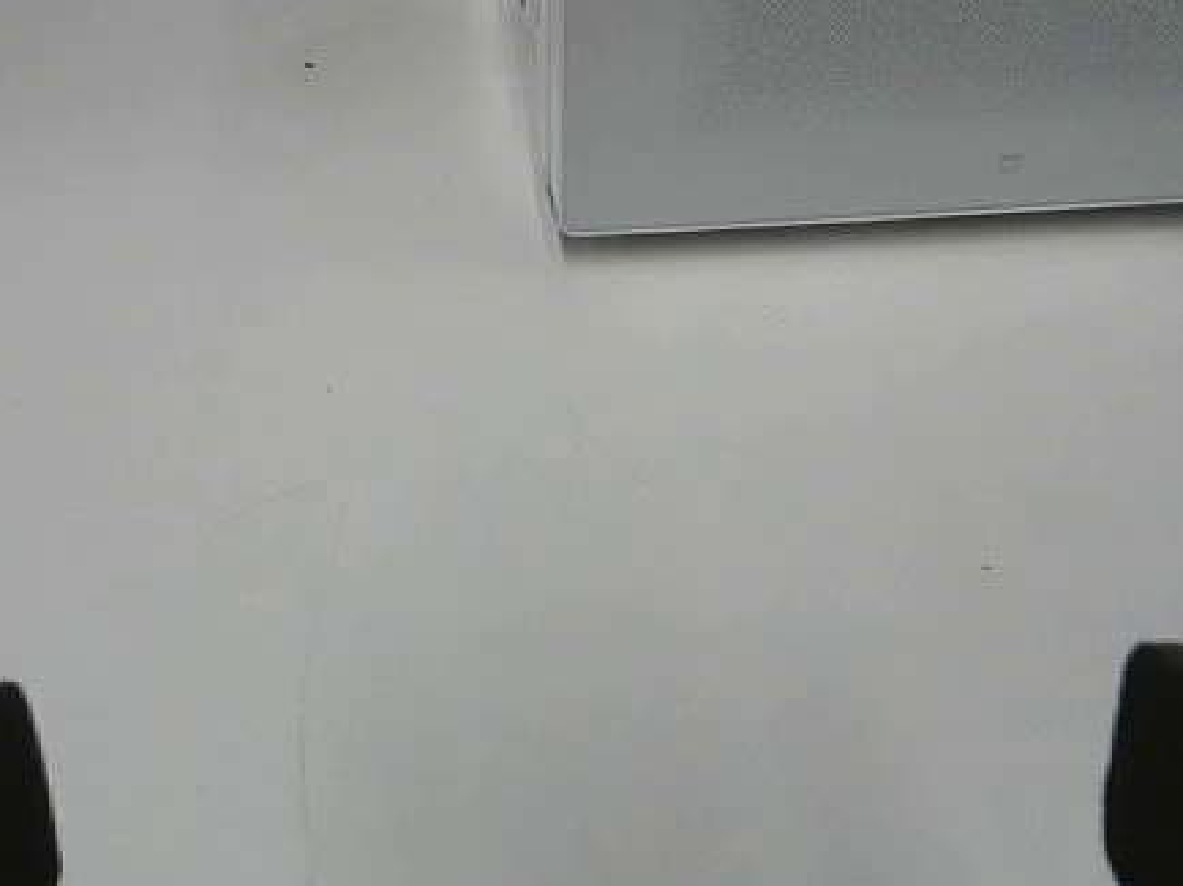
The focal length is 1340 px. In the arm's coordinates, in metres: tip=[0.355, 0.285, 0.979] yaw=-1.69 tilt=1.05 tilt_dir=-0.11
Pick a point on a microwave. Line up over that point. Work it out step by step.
Microwave: pixel (761, 47)
Going straight down, the gripper lands: below the picture
Gap right in the picture: about 0.067 m
Gap up in the picture: about 0.379 m
Picture right, in the arm's axes = (cos(yaw), sin(yaw)) = (cos(-1.69), sin(-1.69)) = (-0.119, -0.993)
Picture up, in the arm's axes = (-sin(yaw), cos(yaw)) = (0.993, -0.119)
Move = gap right * picture right + gap up * picture up = 0.067 * (-0.119, -0.993) + 0.379 * (0.993, -0.119) = (0.368, -0.112) m
Goal = tip + move = (0.355, 0.285) + (0.368, -0.112) = (0.723, 0.173) m
Length of the move = sqrt(0.368^2 + (-0.112)^2) = 0.385 m
Already lined up (within 0.02 m)? 0.385 >= 0.02, so no
